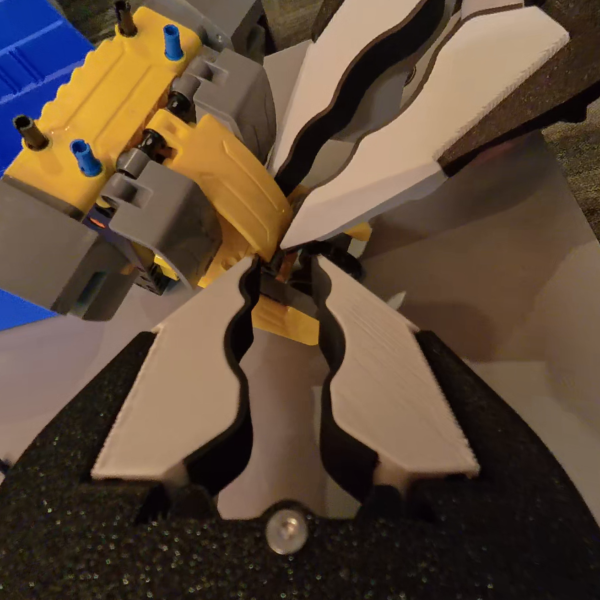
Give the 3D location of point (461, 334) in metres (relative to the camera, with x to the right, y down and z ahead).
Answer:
(0.068, 0.014, 0.160)

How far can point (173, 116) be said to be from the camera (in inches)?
4.43

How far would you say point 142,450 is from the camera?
66mm

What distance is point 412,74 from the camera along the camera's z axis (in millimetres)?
227

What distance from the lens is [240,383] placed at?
0.264ft

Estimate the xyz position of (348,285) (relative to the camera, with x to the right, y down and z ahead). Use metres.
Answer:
(0.015, -0.005, 0.115)

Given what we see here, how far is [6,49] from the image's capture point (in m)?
0.265

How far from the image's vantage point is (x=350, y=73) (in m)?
0.124

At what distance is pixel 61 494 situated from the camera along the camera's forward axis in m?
0.059

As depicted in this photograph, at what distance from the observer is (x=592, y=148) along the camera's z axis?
990 mm

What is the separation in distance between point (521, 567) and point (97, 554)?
0.059 metres

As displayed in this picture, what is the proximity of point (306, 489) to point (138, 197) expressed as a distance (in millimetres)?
126

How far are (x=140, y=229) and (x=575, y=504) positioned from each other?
0.361ft

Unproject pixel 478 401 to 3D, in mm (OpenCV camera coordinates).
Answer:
(37, 21, 78)

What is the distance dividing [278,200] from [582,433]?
13.6 cm

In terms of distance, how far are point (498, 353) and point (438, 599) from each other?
0.406 ft

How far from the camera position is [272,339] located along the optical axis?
18.5 cm
